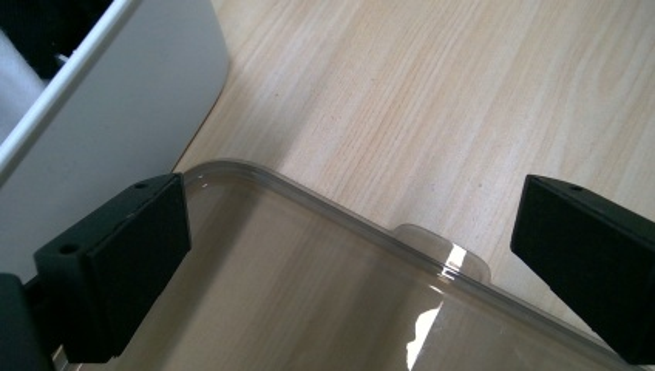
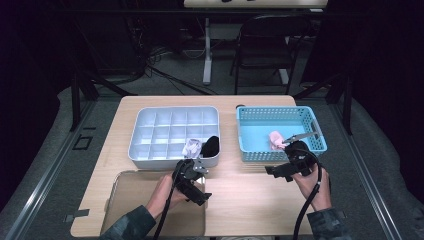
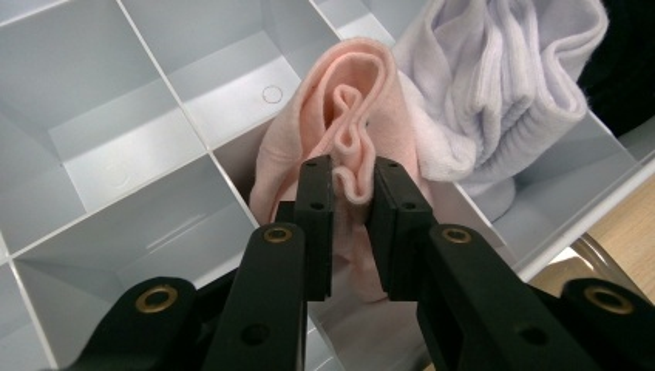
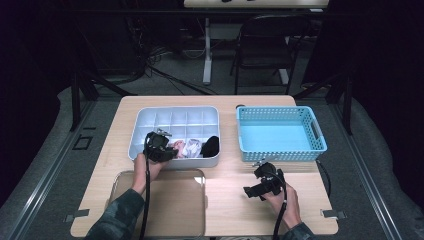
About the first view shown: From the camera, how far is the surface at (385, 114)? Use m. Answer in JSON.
{"value_m": 0.159}
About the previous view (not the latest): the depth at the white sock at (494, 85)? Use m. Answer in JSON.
{"value_m": 0.101}
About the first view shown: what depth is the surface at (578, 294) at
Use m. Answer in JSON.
{"value_m": 0.073}
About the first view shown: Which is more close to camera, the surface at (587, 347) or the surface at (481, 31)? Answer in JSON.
{"value": "surface at (587, 347)"}
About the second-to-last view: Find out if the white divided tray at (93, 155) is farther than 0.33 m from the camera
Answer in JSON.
{"value": false}
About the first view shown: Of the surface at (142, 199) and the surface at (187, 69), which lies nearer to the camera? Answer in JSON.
{"value": "surface at (142, 199)"}
